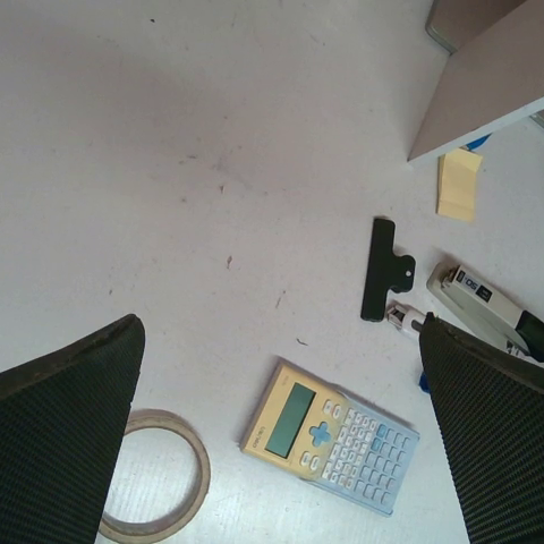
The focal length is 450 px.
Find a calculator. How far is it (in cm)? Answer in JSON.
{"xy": [342, 444], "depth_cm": 38.9}
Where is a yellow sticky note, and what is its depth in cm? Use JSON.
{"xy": [460, 163], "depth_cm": 48.1}
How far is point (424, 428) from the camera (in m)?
0.44
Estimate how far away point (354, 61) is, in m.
0.45
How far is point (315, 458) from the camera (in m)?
0.38
